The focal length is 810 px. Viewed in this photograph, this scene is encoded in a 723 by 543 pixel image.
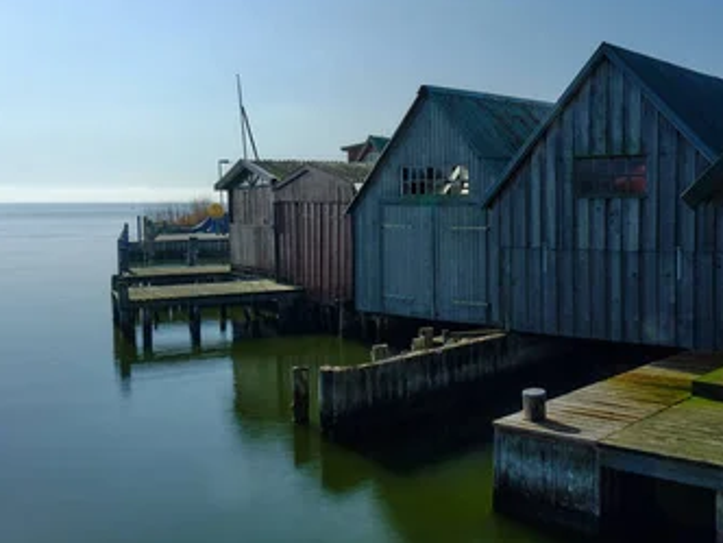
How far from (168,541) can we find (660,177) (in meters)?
9.65

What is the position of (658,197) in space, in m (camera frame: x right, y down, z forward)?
(5.25, -1.31, 13.74)

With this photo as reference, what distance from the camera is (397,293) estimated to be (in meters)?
20.5

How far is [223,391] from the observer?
63.0 feet

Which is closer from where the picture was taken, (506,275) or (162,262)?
(506,275)

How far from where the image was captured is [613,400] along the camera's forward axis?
10524 mm

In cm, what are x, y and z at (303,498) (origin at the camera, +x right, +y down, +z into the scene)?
(-81, 331, 1207)

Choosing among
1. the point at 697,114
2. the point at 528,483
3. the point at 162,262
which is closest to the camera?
the point at 528,483

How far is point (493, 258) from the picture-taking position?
55.1 ft

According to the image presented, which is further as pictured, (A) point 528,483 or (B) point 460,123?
(B) point 460,123

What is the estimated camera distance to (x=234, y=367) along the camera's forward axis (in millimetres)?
21901

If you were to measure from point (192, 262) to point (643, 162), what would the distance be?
25.5 meters

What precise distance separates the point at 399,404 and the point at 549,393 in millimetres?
3507

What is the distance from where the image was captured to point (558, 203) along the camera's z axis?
601 inches

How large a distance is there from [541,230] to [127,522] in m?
8.89

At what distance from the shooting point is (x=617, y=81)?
1397 centimetres

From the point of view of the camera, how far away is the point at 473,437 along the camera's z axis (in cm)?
1403

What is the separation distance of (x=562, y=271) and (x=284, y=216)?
13.9 m

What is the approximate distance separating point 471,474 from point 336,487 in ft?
6.71

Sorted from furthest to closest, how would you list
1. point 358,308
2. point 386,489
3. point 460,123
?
point 358,308 → point 460,123 → point 386,489

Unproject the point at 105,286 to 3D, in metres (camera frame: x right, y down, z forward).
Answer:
(-12.22, 0.73, 41.37)

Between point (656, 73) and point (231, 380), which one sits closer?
point (656, 73)

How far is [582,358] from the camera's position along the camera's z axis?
1827 centimetres
